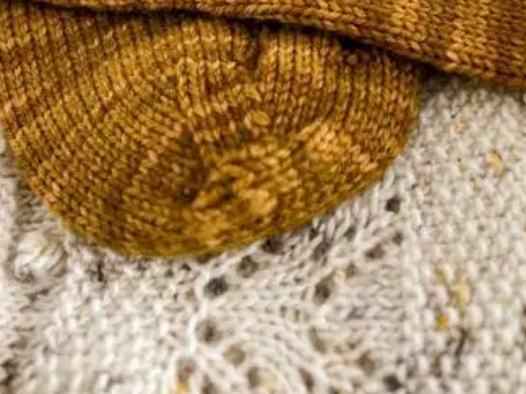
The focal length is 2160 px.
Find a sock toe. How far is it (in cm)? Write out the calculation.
Pixel: (190, 122)
Edge pixels: (0, 106), (403, 143)
Size in pixels = sqrt((403 - 0)^2 + (143 - 106)^2) = 405 px
Real size: about 8.3 cm
Distance from the camera = focal length * real size / size in pixels = 2160 * 8.3 / 405 = 44.3 cm
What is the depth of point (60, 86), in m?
0.450
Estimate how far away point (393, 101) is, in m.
0.447
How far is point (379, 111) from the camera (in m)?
0.444
